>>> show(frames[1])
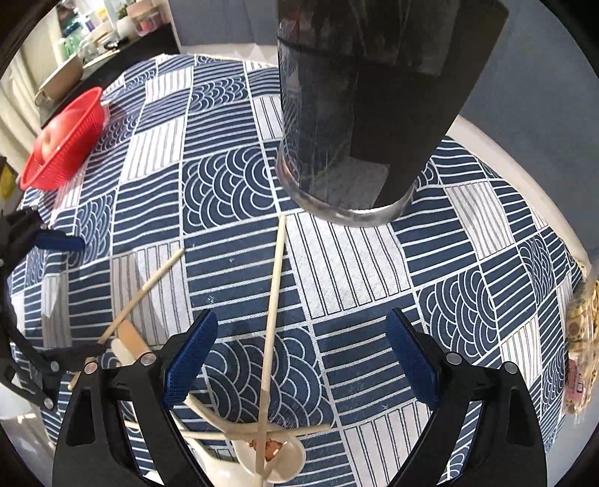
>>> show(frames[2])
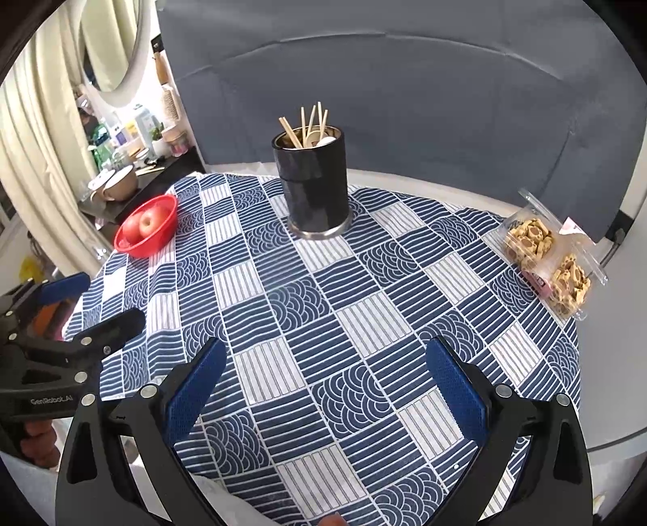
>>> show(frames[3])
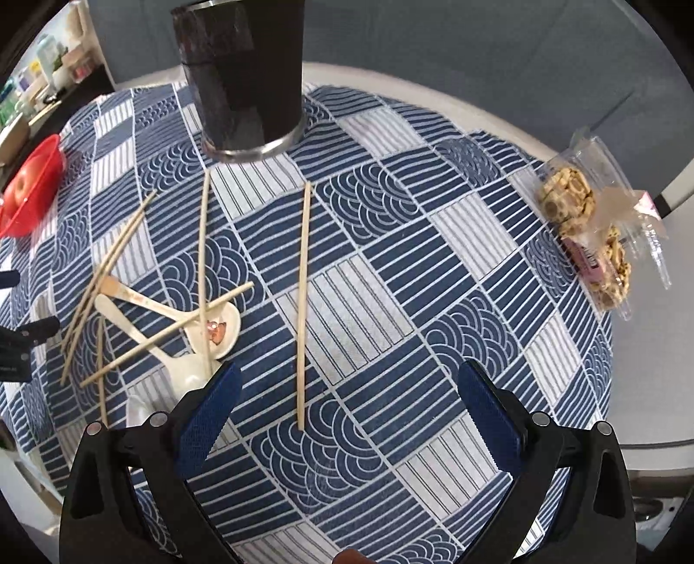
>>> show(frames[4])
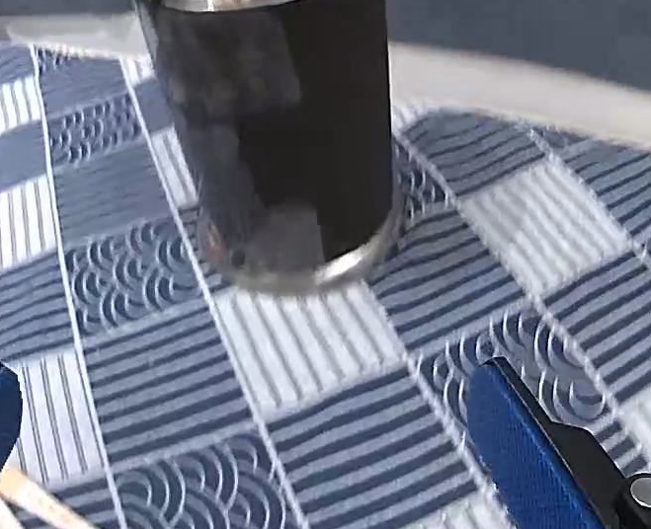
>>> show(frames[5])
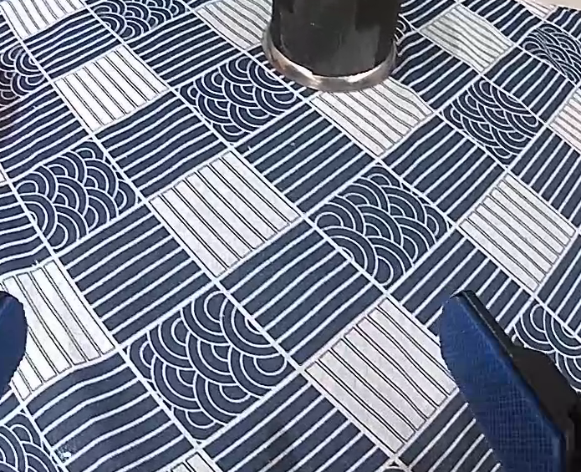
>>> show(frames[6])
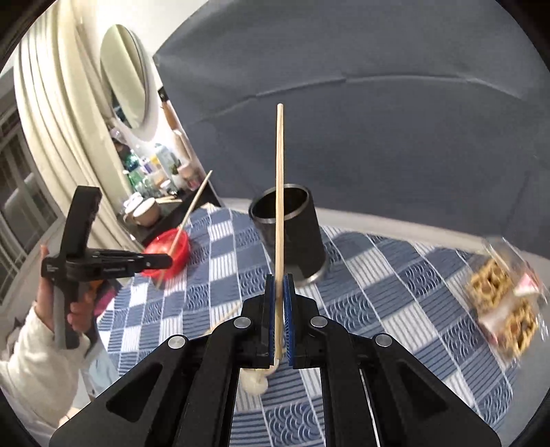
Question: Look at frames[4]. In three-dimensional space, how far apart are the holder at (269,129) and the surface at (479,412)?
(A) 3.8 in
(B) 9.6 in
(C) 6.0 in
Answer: (C) 6.0 in

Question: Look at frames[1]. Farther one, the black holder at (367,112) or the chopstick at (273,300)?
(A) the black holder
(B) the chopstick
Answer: (B) the chopstick

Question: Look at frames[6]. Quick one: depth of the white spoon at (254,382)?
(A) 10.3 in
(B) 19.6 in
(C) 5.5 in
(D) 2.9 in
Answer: (A) 10.3 in

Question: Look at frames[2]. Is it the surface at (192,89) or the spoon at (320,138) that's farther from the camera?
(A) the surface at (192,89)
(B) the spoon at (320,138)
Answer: (A) the surface at (192,89)

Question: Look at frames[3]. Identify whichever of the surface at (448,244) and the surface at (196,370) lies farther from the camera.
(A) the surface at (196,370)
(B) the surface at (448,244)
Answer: (B) the surface at (448,244)

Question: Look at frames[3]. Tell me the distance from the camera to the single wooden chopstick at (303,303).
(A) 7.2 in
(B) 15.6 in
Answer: (A) 7.2 in

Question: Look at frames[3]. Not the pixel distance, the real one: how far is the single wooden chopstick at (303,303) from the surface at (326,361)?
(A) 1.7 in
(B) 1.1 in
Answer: (A) 1.7 in

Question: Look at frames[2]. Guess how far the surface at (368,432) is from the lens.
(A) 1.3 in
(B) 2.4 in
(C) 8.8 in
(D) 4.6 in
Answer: (C) 8.8 in

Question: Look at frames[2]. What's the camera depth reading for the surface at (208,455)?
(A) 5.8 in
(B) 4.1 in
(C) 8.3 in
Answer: (C) 8.3 in

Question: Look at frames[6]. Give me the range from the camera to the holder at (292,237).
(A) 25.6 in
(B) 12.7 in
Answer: (B) 12.7 in

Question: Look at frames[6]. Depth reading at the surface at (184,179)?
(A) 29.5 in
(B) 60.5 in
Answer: (A) 29.5 in

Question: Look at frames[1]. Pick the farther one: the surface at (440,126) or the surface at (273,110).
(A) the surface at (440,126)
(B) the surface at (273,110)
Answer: (B) the surface at (273,110)

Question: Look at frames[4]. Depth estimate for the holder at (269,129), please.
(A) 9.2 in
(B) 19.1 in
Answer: (A) 9.2 in

